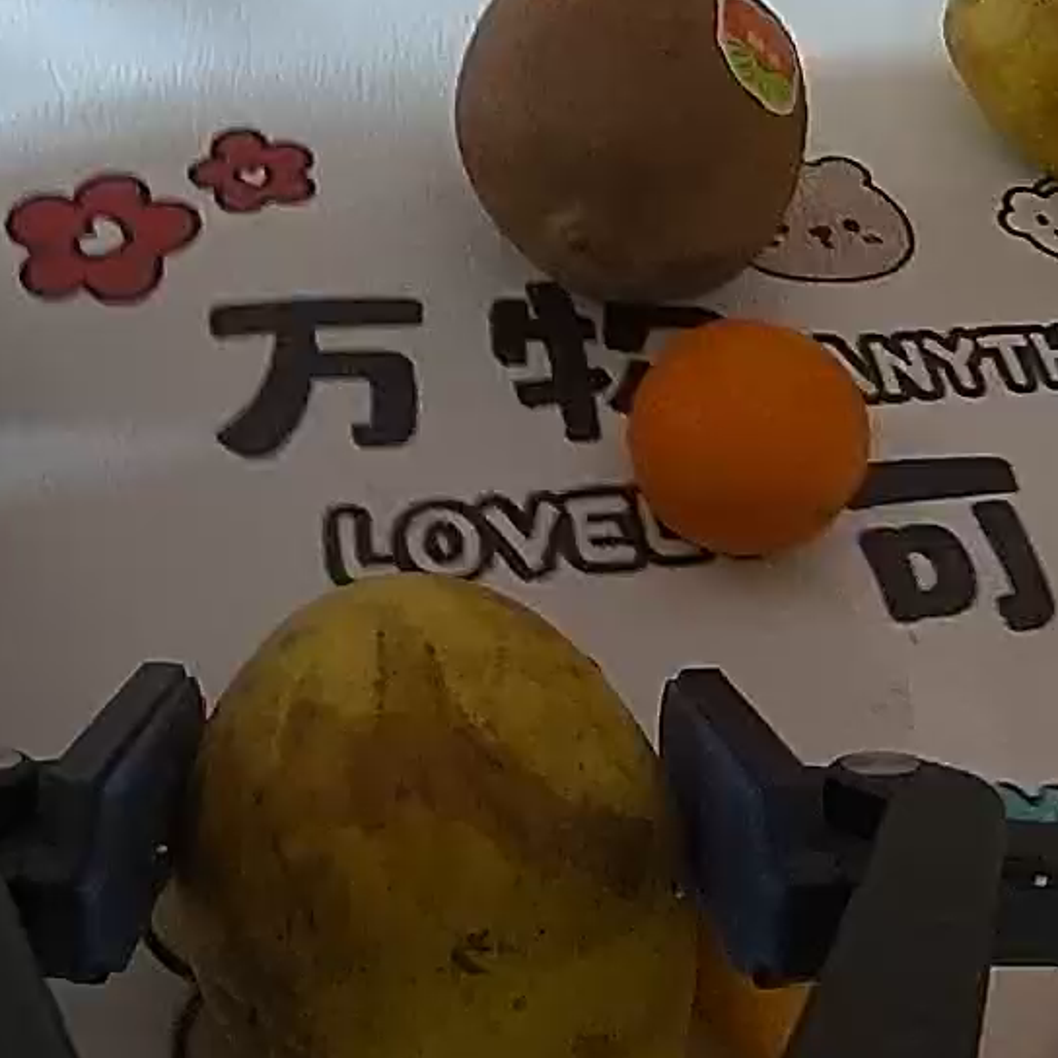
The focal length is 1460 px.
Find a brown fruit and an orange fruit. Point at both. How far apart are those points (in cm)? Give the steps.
Brown fruit: pixel (627, 86), depth ≈ 20.9 cm
Orange fruit: pixel (745, 411), depth ≈ 19.5 cm
Difference across the image ≈ 4.9 cm
Depth difference = 20.9 − 19.5 = 1.4 cm
Straight-line distance = √(difference across the image² + depth difference²) = √(4.9² + 1.4²) = 5.1 cm
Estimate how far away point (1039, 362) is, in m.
0.238
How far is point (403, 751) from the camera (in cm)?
11.3
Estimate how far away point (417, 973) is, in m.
0.107
